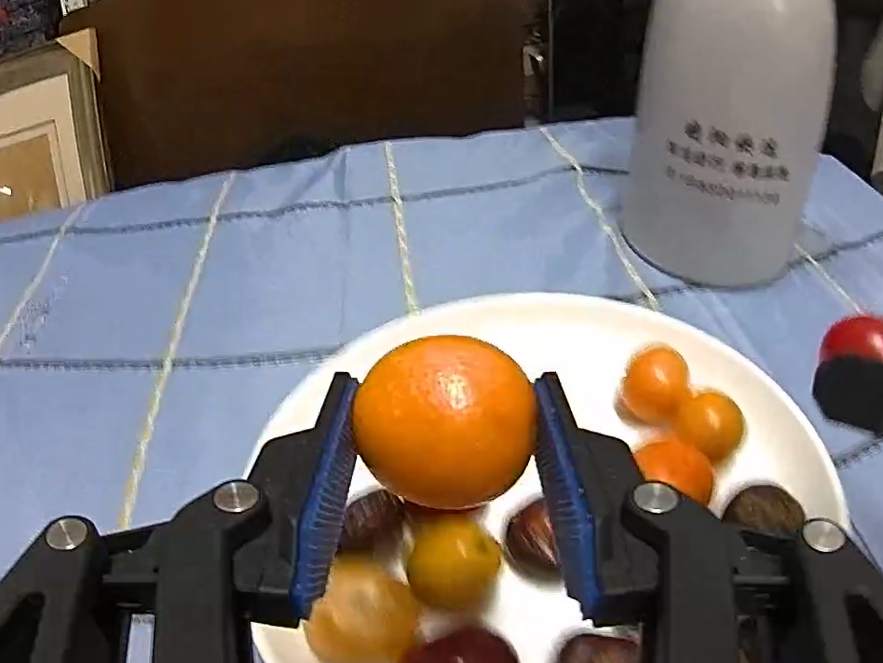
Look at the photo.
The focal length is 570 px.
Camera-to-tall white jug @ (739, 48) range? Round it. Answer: The depth of the tall white jug @ (739, 48) is 11 in.
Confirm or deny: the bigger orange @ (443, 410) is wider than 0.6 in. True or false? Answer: True.
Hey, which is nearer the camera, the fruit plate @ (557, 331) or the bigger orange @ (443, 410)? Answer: In the depth comparison of the fruit plate @ (557, 331) and the bigger orange @ (443, 410), the closer one is the bigger orange.
